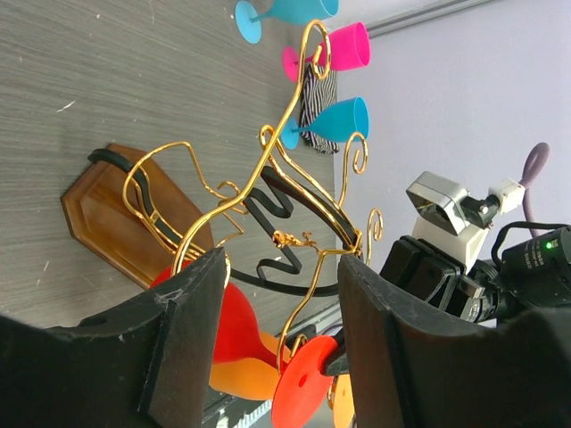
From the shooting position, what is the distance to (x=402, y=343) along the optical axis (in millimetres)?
68

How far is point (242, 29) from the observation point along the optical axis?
63.0 centimetres

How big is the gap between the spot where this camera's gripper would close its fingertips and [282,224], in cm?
57.7

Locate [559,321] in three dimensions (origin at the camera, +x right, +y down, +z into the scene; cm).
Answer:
(2.8, 1.1, 3.5)

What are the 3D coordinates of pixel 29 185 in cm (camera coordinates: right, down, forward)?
(-25.9, -3.1, 35.1)

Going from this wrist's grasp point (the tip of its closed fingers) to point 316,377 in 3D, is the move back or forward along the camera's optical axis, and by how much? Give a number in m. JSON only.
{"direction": "forward", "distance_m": 0.115}

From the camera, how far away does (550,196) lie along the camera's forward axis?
733 mm

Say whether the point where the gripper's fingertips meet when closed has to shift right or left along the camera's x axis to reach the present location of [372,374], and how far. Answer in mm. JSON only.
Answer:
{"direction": "right", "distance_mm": 25}

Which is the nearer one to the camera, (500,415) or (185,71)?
(500,415)

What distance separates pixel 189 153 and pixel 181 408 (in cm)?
47.7

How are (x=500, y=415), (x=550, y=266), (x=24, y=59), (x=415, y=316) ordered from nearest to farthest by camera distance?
(x=500, y=415), (x=415, y=316), (x=550, y=266), (x=24, y=59)

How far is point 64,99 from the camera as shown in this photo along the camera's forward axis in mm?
379

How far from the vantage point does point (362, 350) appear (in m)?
0.101

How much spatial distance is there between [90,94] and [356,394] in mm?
433

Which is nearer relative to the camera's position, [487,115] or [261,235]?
[261,235]

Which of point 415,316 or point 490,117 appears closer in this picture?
point 415,316

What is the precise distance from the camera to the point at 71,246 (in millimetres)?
383

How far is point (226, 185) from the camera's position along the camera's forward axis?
577mm

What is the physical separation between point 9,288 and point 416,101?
0.882 meters

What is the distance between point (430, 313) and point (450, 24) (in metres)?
0.955

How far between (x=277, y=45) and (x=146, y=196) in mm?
495

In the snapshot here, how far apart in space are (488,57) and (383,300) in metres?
0.906

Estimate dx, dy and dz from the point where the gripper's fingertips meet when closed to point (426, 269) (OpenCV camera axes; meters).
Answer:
(0.111, 0.025, 0.116)

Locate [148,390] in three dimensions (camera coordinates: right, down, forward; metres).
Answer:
(-0.026, 0.033, 0.065)

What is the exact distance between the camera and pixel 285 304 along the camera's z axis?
72.9 cm

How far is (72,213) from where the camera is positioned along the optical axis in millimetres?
376

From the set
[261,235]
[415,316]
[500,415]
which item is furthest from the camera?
[261,235]
